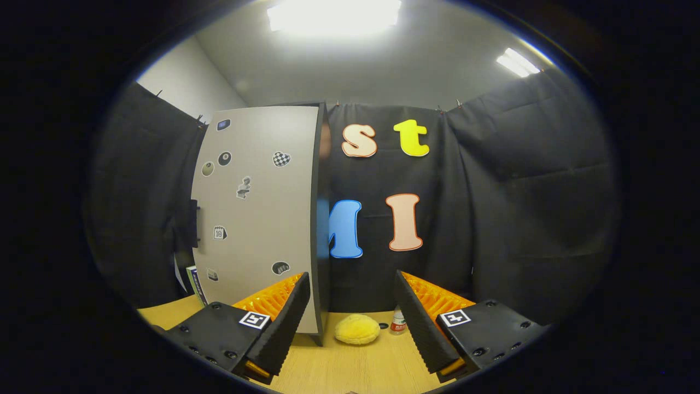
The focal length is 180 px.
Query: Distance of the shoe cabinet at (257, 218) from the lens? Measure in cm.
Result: In camera coordinates, the shoe cabinet at (257, 218) has a depth of 35.8 cm.
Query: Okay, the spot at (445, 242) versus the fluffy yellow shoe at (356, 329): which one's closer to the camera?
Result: Looking at the spot at (445, 242) and the fluffy yellow shoe at (356, 329), the camera sits closer to the fluffy yellow shoe at (356, 329).
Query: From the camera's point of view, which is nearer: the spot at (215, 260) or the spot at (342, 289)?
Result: When the spot at (215, 260) and the spot at (342, 289) are compared by distance to the camera, the closer is the spot at (215, 260).
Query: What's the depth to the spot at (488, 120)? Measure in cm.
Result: The camera sees the spot at (488, 120) at a depth of 58.6 cm.
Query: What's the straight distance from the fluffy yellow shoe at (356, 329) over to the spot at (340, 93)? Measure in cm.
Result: From the fluffy yellow shoe at (356, 329) to the spot at (340, 93) it is 171.0 cm.
